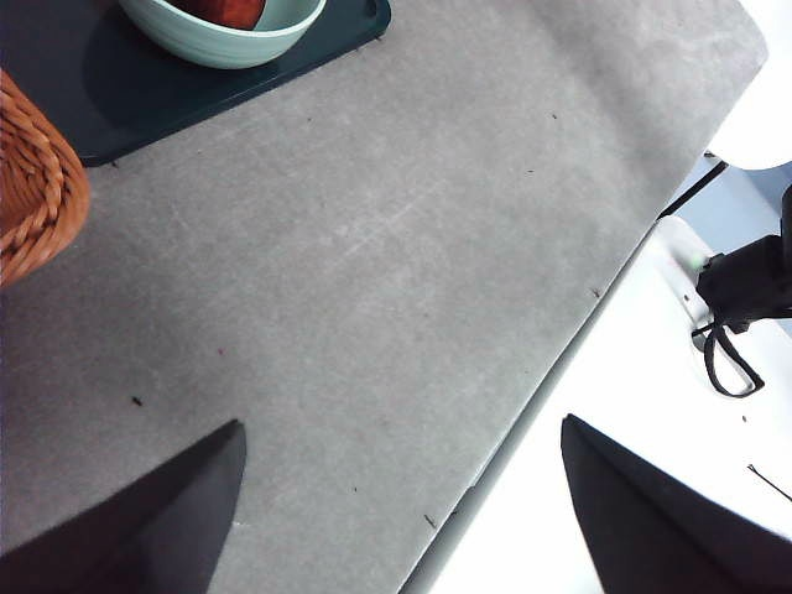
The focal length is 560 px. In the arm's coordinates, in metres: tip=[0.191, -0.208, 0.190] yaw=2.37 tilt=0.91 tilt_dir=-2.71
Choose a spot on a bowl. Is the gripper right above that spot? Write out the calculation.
Bowl: pixel (199, 37)
Where the gripper would land: (255, 516)
Offset right in the picture ~ -0.065 m
Offset up in the picture ~ 0.224 m
Picture right, in the arm's axes = (cos(yaw), sin(yaw)) = (cos(2.37), sin(2.37)) = (-0.717, 0.697)
Picture up, in the arm's axes = (-sin(yaw), cos(yaw)) = (-0.697, -0.717)
Move = offset right * picture right + offset up * picture up = -0.065 * (-0.717, 0.697) + 0.224 * (-0.697, -0.717) = (-0.110, -0.206) m
Goal = tip + move = (0.191, -0.208) + (-0.110, -0.206) = (0.081, -0.414) m
Distance to move = sqrt((-0.110)**2 + (-0.206)**2) = 0.234 m
Lined up (within 0.02 m)? 0.234 >= 0.02, so no
